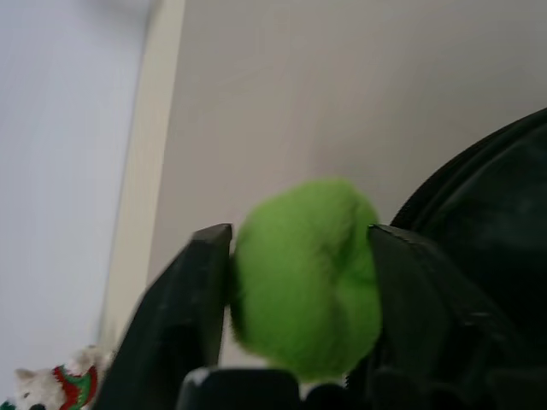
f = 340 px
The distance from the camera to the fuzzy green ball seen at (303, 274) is 86 millimeters.
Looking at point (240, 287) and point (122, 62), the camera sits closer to point (240, 287).
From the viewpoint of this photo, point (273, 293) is 85 millimeters away.
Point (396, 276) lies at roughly 82 millimeters from the camera.
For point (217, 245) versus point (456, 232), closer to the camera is point (217, 245).
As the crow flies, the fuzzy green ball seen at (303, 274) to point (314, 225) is 16 millimeters.
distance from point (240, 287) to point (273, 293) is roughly 9 millimeters
